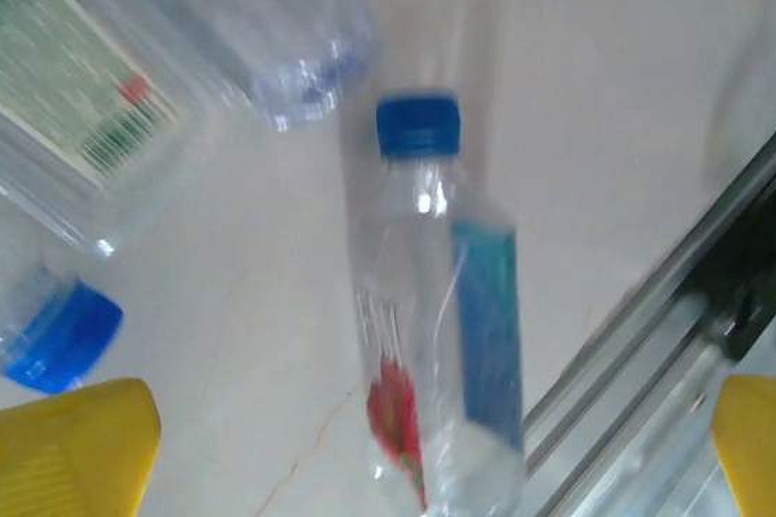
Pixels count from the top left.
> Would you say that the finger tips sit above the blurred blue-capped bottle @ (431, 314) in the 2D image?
No.
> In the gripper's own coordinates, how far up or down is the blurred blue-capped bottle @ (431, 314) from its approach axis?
48 millimeters down.
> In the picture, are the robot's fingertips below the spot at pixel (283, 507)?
No.
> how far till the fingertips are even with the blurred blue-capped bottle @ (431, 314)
Roughly 88 millimeters.
